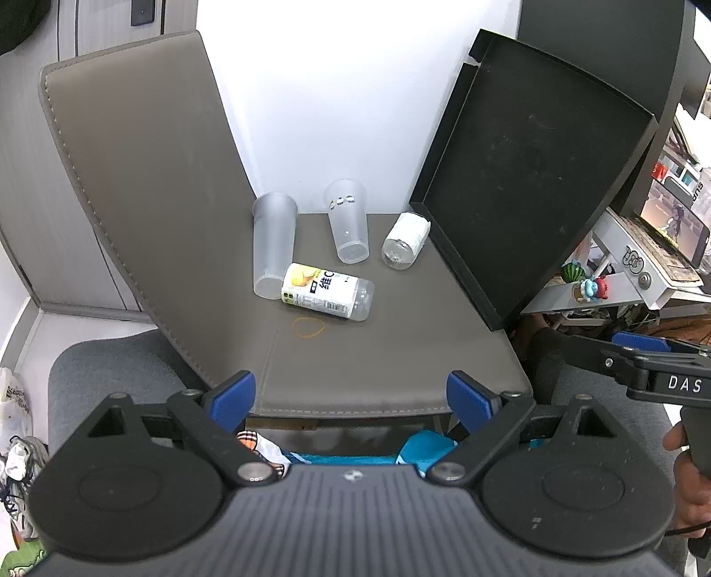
Q: Is a grey chair seat in the frame? Return a boolean.
A: True
Q: Compute the depth of the labelled bottle in camera coordinates. Answer in a sentence.
A: The camera is 46.8 centimetres from the labelled bottle.
Q: Tell which is farther away: point <472, 118> or the black tray at <533, 178>. Answer in a sentence.
A: My answer is point <472, 118>.
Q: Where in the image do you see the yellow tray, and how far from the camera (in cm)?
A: This image doesn't seem to have a yellow tray in it.
